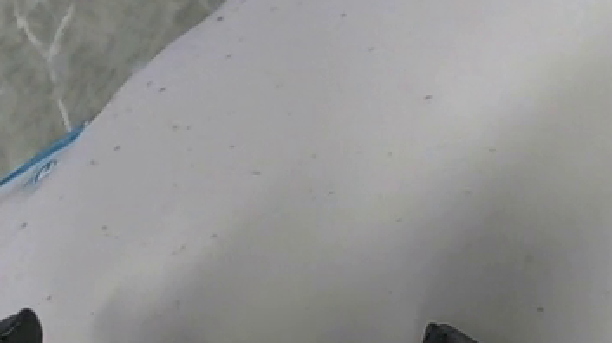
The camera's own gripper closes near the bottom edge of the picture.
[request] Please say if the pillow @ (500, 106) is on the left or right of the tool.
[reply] Right, I think.
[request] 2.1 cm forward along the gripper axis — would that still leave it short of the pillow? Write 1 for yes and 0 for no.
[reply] 1
